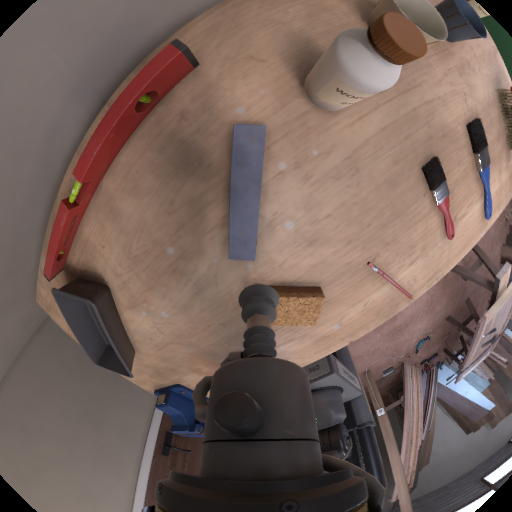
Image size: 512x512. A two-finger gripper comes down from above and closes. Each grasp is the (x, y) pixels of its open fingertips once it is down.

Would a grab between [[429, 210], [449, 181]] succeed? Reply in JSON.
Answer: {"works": true}

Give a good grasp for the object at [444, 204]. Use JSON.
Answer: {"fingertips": [[429, 212], [450, 182]]}

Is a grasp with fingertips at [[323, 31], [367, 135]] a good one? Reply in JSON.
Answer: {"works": false, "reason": "misses"}

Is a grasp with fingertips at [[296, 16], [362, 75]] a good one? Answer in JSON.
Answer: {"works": false, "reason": "slips"}

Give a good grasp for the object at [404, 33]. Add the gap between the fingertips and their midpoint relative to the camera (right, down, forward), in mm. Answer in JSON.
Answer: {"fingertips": [[346, 23], [404, 85]], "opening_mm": 58, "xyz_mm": [80, -134, 67]}

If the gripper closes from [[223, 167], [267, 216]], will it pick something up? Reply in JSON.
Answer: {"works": true}

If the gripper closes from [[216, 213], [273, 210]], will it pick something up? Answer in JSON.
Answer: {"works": true}

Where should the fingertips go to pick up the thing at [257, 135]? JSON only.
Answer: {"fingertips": [[221, 194], [269, 197]]}

